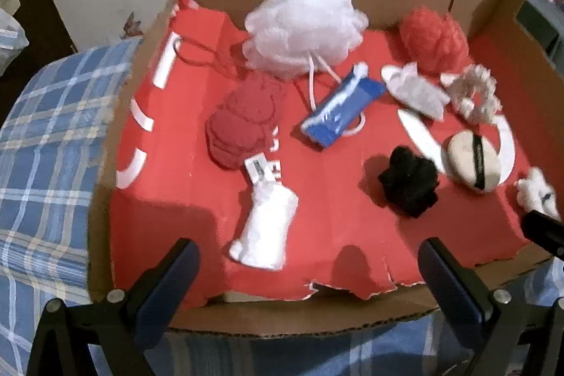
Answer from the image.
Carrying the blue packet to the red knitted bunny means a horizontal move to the left in the frame.
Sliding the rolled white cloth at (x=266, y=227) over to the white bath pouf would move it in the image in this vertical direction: up.
